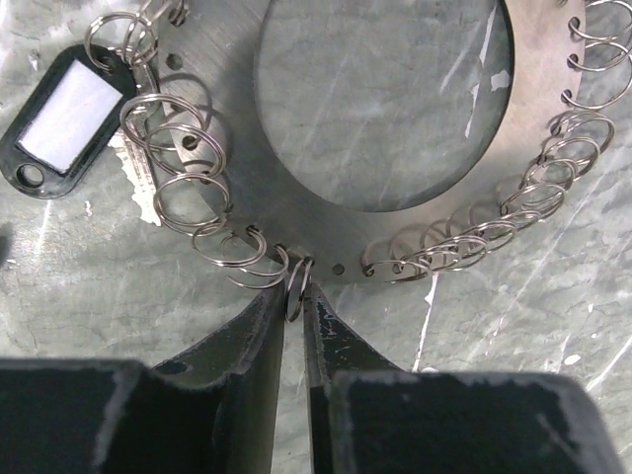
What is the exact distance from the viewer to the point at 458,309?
0.589ft

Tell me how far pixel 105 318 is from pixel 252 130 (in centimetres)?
8.2

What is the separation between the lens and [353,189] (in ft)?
0.488

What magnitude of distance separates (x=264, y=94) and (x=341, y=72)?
0.025 meters

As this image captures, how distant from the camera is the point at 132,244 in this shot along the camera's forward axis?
138mm

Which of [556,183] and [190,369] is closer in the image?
[190,369]

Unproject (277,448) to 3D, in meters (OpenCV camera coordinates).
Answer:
(-0.009, 0.048, 0.095)

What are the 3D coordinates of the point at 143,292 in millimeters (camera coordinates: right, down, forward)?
(-59, 19, 145)

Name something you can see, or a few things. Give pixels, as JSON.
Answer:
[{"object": "keyring", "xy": [328, 242]}]

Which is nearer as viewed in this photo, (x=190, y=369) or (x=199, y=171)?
(x=190, y=369)

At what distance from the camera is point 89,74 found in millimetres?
116

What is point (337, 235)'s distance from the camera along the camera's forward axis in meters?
0.153

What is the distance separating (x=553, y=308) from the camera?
0.629ft

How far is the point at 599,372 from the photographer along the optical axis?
0.706 ft

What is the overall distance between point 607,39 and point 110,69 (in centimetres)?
16.6

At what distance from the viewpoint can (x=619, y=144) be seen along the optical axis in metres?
0.168

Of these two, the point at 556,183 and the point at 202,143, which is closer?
the point at 202,143

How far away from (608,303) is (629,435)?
10.1 cm
